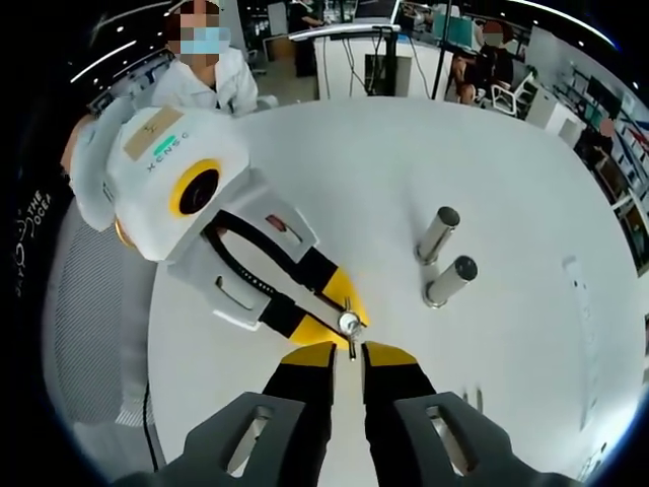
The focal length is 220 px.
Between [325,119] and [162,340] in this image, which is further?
[325,119]

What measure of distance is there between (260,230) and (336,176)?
0.171 metres

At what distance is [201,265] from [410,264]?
17.8 cm

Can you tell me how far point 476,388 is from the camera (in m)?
0.137

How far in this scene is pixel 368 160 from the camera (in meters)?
0.279

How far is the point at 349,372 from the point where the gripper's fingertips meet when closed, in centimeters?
5.4

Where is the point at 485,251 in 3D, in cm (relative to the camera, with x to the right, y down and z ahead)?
(16.8, 0.4, 20.4)

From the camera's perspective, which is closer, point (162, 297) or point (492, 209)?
point (162, 297)

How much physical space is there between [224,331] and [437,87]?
6.561 ft

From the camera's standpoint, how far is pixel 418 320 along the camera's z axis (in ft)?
0.578

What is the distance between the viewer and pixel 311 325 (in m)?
0.127

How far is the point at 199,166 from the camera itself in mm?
60

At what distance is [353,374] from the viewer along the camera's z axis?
0.157 metres

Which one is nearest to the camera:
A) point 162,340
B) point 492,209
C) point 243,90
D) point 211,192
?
point 211,192

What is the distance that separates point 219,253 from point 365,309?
129 mm

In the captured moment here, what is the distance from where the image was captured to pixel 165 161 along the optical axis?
0.049 meters

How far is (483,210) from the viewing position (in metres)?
0.231

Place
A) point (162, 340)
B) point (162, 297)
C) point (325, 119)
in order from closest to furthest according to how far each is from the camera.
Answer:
point (162, 340), point (162, 297), point (325, 119)

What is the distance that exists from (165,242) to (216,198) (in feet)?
0.106

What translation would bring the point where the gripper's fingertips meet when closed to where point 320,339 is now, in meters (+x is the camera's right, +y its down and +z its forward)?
(-0.015, -0.004, 0.003)

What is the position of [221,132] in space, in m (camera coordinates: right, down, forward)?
(-0.041, -0.041, 0.061)

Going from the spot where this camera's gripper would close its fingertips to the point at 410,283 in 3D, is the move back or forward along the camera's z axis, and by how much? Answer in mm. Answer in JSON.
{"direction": "forward", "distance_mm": 68}

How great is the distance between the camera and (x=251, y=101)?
64.8cm

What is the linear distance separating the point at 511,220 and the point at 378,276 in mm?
210

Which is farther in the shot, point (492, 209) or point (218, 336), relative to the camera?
point (492, 209)

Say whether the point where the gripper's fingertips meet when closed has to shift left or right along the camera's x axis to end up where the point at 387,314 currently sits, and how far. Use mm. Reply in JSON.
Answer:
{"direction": "right", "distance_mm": 40}

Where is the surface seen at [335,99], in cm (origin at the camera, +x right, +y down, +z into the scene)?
(-0.6, -32.3, 39.1)
